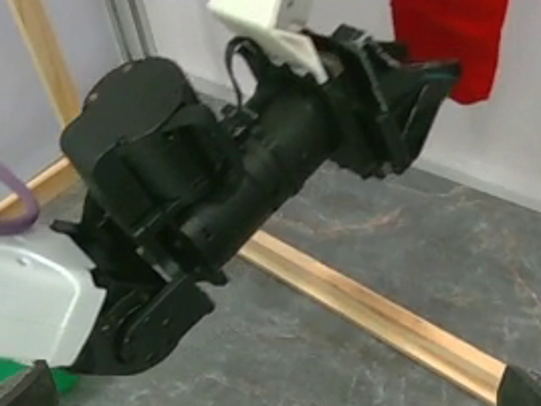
Input: Point 142,15: less than 2 meters from camera?
Output: Yes
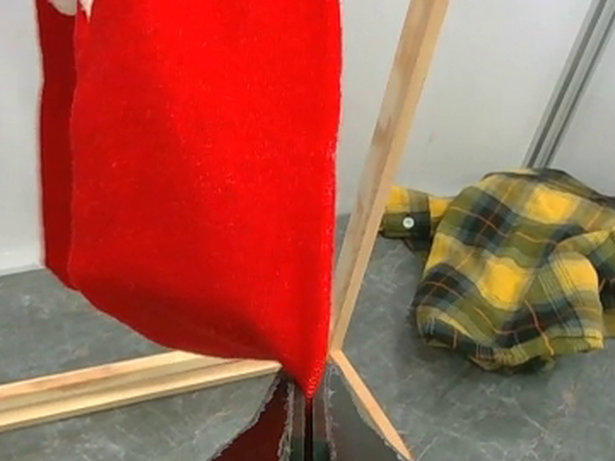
Input: Point 509,72: less than 1.7 meters from camera?
Output: Yes
